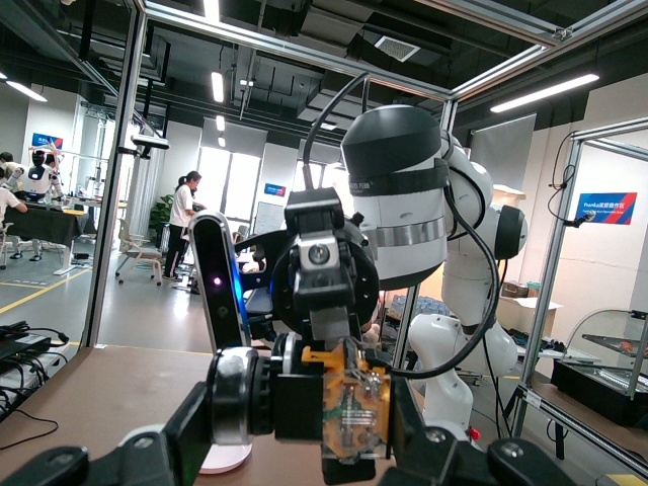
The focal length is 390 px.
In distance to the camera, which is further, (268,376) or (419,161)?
(419,161)

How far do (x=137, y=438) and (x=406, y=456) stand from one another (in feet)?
0.25

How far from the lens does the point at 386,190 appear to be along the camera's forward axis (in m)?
0.36

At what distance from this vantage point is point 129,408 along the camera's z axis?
3.347ft

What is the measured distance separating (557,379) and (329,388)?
210.9cm

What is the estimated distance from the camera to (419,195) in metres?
0.36

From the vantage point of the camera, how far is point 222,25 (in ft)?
4.56

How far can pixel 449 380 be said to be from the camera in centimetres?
92.9

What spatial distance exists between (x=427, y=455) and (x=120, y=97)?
1.50 m

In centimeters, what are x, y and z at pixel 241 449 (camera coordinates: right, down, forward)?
(-19.9, 46.8, 90.4)

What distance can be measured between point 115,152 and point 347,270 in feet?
4.49

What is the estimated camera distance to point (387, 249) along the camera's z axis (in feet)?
1.23

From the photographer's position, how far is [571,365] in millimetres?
1847

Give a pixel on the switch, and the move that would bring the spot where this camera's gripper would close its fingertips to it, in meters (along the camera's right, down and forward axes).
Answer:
(355, 410), offset (0.020, -0.006, -0.029)

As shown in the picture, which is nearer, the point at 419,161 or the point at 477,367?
the point at 419,161

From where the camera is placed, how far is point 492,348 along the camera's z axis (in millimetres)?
843

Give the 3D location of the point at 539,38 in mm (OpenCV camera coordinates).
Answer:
(576, -566, 1055)

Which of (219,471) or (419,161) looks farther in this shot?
(219,471)
